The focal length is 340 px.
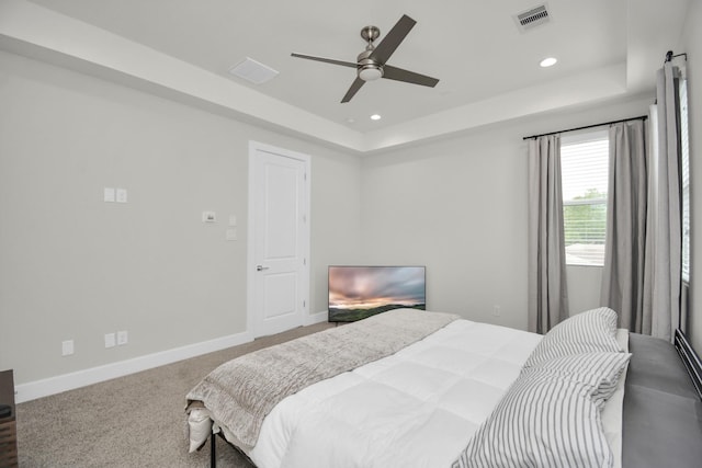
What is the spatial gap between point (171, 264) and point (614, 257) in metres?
4.38

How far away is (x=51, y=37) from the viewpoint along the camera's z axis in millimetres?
2500

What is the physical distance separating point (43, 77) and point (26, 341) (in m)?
2.06

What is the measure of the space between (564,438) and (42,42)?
3.75 metres

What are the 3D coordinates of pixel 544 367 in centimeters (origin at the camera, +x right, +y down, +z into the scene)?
(78, 54, 137)

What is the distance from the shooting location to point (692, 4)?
6.50 ft

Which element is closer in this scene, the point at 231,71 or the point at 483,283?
the point at 231,71

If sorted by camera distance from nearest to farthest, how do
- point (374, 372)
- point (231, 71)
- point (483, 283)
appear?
1. point (374, 372)
2. point (231, 71)
3. point (483, 283)

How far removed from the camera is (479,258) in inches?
170

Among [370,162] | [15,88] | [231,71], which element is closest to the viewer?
[15,88]

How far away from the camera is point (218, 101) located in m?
3.49

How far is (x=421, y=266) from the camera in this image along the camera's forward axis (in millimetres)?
4609

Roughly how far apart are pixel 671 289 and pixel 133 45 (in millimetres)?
4499

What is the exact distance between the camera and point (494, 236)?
4.21 meters

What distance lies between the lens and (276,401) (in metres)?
1.48

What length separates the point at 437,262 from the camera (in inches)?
185

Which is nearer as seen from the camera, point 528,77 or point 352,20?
point 352,20

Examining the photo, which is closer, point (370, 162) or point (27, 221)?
point (27, 221)

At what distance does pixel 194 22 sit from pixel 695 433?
356 cm

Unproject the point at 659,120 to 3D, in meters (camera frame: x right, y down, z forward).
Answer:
(2.11, -0.78, 2.31)

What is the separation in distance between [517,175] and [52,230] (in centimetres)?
462

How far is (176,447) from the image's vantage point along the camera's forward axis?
200 cm

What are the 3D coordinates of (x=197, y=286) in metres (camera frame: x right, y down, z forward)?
(-1.63, 0.56, 3.60)
